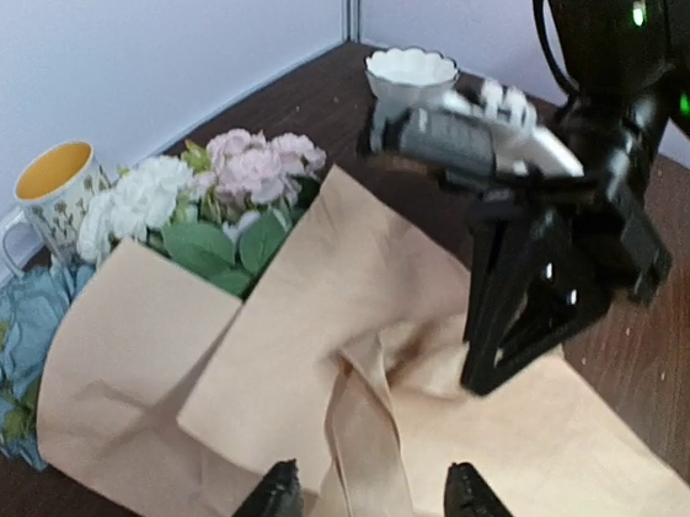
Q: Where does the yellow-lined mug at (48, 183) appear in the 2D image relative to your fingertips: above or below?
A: Above.
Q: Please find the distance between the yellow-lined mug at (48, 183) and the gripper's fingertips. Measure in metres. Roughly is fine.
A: 0.39 m.
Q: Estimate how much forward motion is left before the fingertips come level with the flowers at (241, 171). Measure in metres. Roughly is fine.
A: 0.27 m.
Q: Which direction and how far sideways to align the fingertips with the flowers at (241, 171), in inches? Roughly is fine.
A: Left by 4 in.
